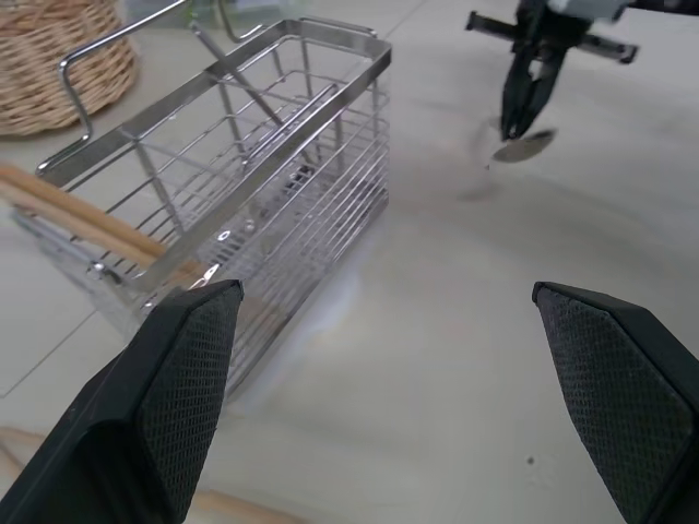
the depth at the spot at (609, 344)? 7.4 cm, roughly.
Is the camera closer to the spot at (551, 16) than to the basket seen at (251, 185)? nope
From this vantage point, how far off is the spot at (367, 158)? Roughly 30.6 cm.
